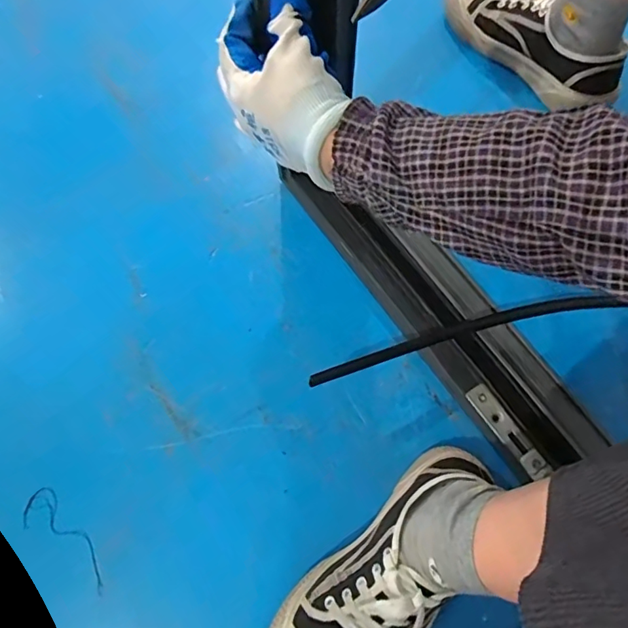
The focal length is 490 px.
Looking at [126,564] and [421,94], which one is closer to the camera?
[126,564]

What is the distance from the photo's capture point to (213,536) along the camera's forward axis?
1.457 feet

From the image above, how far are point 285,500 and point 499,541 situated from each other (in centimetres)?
21.3

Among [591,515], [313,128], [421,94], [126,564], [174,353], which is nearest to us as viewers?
[591,515]

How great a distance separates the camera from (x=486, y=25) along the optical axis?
62.0cm

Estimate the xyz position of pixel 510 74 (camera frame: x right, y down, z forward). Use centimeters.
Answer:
(24.7, -30.1, 61.9)

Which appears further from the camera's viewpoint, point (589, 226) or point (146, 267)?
point (146, 267)

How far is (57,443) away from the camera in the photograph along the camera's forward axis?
46.4cm

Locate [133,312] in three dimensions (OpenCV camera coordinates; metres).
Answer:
(-0.186, -0.001, 0.509)

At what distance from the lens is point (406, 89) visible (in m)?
0.644

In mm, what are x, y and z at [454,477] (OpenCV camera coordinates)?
(114, 132, 395)

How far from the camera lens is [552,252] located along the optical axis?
0.830ft

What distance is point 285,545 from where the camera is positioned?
441 millimetres

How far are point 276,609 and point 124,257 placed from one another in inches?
15.10

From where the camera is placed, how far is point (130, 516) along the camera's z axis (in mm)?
449

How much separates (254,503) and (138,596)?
4.92 inches

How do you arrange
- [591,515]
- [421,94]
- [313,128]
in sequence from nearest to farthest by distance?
[591,515] → [313,128] → [421,94]

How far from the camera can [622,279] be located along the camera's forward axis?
0.231 meters

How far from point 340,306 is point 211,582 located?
11.30 inches

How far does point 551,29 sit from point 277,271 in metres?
0.404

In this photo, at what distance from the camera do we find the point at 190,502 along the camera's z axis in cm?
45.4

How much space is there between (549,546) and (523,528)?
0.153 feet

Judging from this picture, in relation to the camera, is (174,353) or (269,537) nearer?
(269,537)
